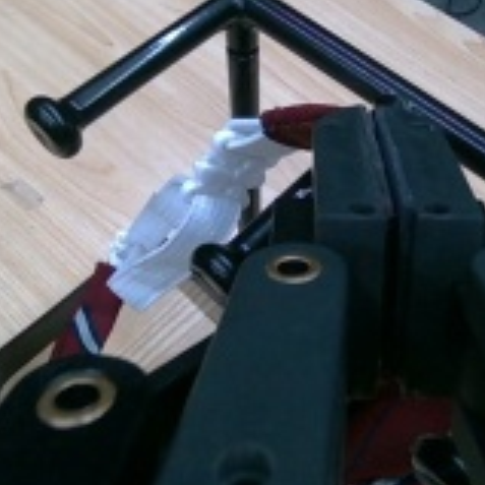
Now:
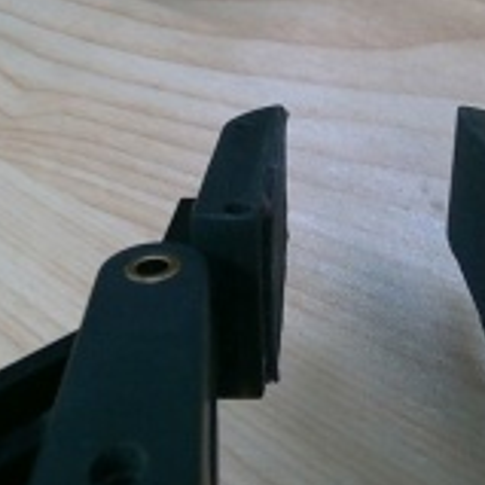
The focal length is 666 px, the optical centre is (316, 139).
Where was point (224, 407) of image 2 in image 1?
out of view
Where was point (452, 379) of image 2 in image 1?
out of view
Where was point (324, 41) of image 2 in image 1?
out of view
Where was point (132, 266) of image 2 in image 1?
on the gripper
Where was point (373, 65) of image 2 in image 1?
out of view
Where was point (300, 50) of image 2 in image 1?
out of view
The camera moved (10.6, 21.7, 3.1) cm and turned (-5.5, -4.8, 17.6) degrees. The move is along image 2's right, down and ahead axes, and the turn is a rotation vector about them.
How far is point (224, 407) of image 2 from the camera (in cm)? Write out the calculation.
Match in image 1: out of view, so can't triangulate
Estimated depth ≈ 11.8 cm
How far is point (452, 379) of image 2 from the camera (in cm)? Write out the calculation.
Match in image 1: out of view, so can't triangulate
Estimated depth ≈ 11.5 cm
